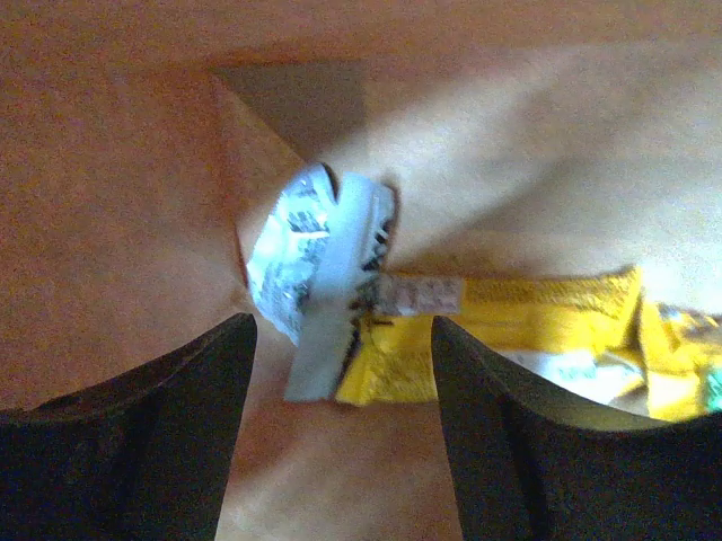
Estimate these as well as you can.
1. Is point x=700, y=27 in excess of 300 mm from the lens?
nope
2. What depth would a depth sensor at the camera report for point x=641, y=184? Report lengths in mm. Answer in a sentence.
Its depth is about 166 mm.
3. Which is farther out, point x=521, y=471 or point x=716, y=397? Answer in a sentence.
Point x=716, y=397 is the farther one.
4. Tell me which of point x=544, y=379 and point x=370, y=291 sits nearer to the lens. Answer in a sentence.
Point x=544, y=379 is nearer the lens.
